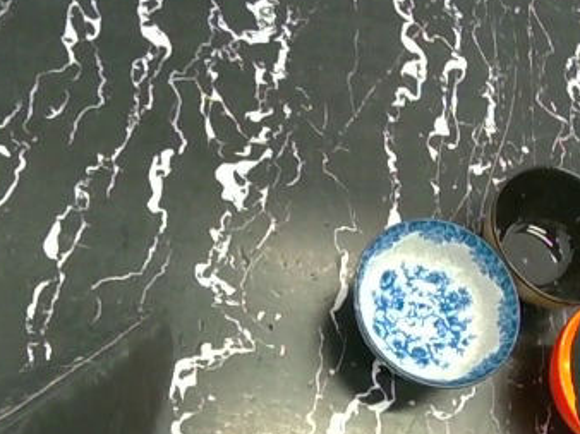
Q: To hold on to the blue-and-white bowl at 436,307 for as long as possible while panning, which way should the camera go, left or right?
A: right
Q: If a marble started at the black bowl at 551,225 and rolled straight toward the right edge of the photo, would it cross the photo's centre line?
A: no
